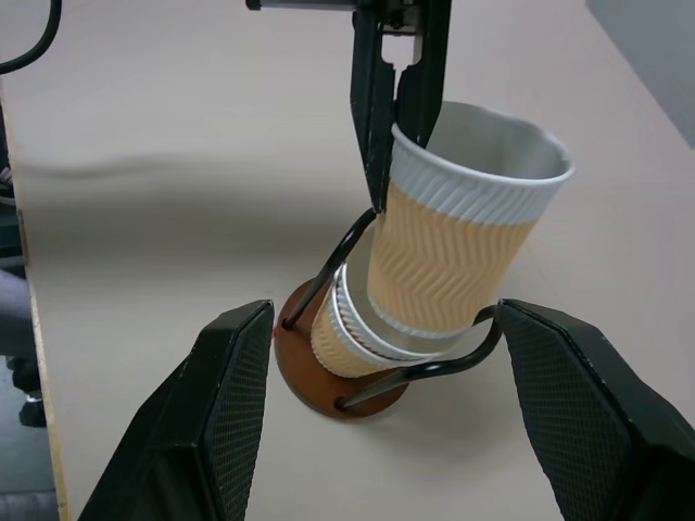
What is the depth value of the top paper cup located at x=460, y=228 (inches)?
6.0 in.

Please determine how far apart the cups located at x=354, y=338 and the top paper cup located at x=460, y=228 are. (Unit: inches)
3.6 in.

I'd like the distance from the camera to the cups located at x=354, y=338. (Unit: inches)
8.6 in.

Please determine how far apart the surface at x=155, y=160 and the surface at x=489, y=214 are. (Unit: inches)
11.1 in.

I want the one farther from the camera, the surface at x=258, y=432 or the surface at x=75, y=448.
The surface at x=75, y=448.

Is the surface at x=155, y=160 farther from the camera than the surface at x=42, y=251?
Yes.

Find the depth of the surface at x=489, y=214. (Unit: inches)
5.8 in.

